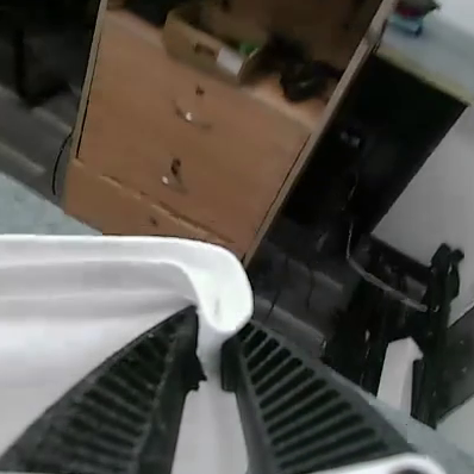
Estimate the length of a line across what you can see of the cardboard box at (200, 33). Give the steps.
Real span ≈ 18.1 cm
Opposite edges: (166, 18), (258, 61)
Apparent span = √((258 − 166)² + (61 − 18)²) = 102 px
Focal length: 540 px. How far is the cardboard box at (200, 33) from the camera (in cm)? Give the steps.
Distance from the camera = focal length × real span / apparent span = 540 × 18.1 / 102 = 95.8 cm
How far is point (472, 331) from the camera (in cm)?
118.2
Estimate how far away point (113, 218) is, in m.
1.296
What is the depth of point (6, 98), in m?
1.639
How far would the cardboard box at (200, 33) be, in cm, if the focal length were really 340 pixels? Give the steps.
Distance from the camera = focal length × real span / apparent span = 340 × 18.1 / 102 = 60.3 cm
